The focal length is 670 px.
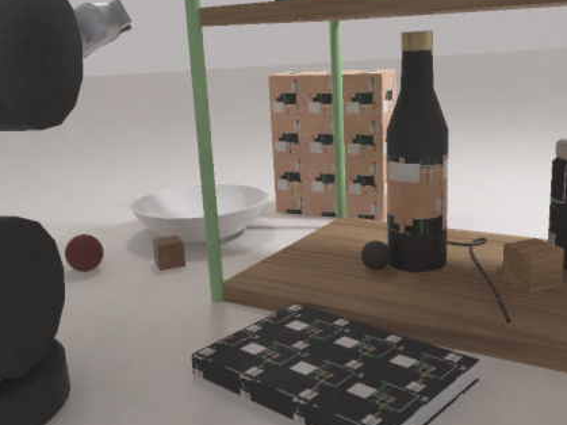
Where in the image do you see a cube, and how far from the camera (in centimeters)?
(168, 252), 75.6 centimeters

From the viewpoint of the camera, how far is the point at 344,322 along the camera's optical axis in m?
0.56

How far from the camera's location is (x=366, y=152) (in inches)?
34.88

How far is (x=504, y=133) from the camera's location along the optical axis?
153.0 cm

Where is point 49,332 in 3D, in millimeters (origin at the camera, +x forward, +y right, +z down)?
(480, -169, 86)

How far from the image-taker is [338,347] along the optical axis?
0.52 meters

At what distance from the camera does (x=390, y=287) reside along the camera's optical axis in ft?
2.07

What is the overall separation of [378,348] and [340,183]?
0.38m

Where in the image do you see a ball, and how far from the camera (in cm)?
[84,252], 74.5 cm

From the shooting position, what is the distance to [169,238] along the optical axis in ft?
2.54

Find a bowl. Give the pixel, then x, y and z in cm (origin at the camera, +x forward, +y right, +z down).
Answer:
(192, 207), at (95.0, -12.9, -0.7)

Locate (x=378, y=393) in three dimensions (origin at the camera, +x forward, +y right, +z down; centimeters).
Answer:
(44.9, 6.4, 12.2)

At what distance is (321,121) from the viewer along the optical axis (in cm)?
90.3

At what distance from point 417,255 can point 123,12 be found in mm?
360

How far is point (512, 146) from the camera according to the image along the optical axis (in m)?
1.36
